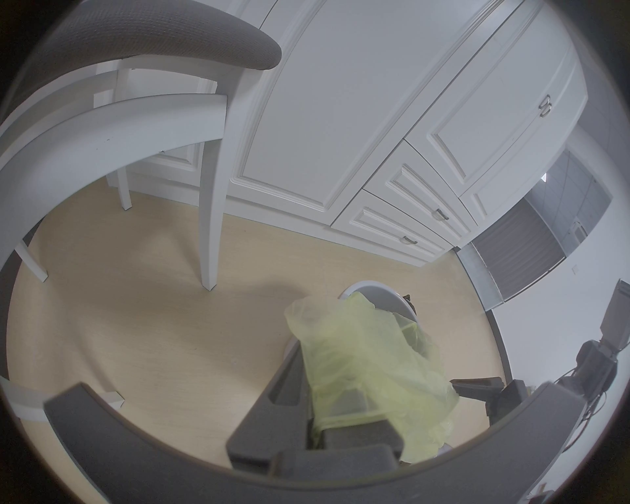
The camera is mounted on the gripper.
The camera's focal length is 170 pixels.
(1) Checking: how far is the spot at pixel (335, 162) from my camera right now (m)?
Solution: 0.410 m
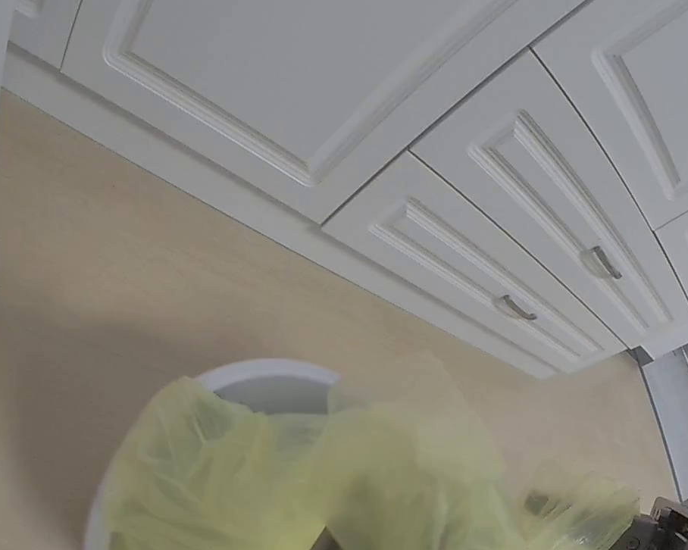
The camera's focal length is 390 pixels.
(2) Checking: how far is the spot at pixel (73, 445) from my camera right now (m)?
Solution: 0.318 m
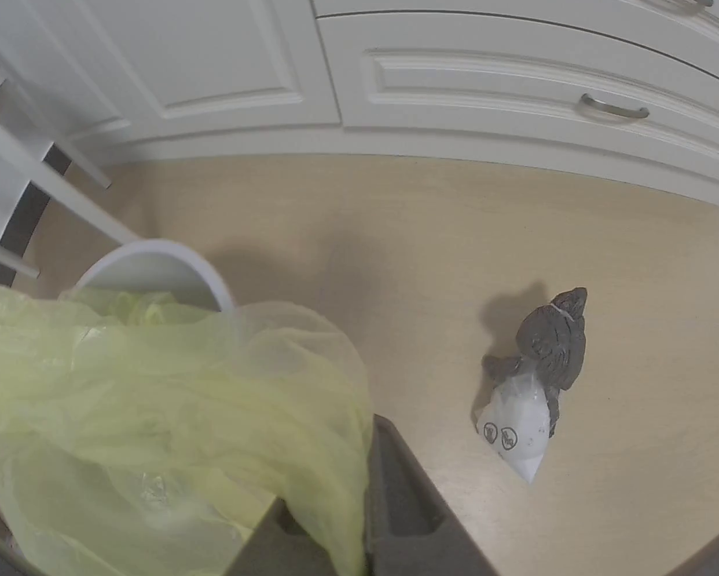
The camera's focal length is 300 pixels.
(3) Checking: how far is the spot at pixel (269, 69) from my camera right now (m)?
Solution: 0.352 m
